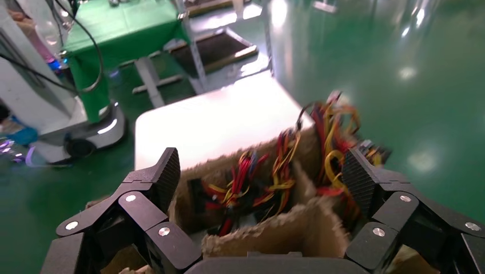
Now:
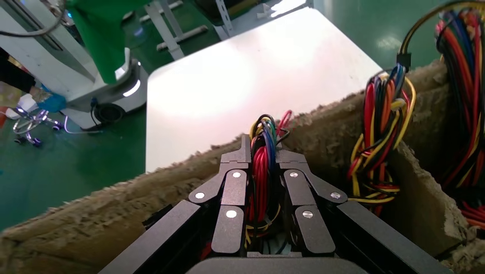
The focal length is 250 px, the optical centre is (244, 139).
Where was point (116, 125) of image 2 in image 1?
[85, 161]
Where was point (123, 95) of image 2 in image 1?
[98, 132]
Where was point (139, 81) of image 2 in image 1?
[115, 120]
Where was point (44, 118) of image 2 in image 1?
[6, 150]
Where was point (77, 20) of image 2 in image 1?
[74, 66]
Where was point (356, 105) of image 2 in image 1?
[276, 144]
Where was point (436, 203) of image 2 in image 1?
[304, 185]
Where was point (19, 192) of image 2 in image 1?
out of view
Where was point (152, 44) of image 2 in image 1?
[129, 87]
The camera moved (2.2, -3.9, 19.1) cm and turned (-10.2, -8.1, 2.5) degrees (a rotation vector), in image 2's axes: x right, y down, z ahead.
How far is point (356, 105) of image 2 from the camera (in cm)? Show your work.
Match in image 1: (276, 144)
Lens distortion: small
Without the rotation = (276, 144) rotated by (10.2, 8.1, -2.5) degrees = (313, 96)
Disparity in x = 313 − 356 = -43 px
Pixels from centre = 313 − 244 = 69 px
Depth = (focal length × move right − pixels from centre × move ahead) / disparity = (250 × 2.2 − 69 × 19.1) / (-43) = (550 − 1317.9) / (-43) = -767.9 / (-43) = 17.9 cm
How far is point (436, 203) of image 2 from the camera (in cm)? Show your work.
Match in image 1: (304, 185)
Lens distortion: small
Without the rotation = (304, 185) rotated by (10.2, 8.1, -2.5) degrees = (343, 137)
Disparity in x = 343 − 436 = -93 px
Pixels from centre = 343 − 244 = 99 px
Depth = (focal length × move right − pixels from centre × move ahead) / disparity = (250 × 2.2 − 99 × 19.1) / (-93) = (550 − 1890.9) / (-93) = -1340.9 / (-93) = 14.4 cm
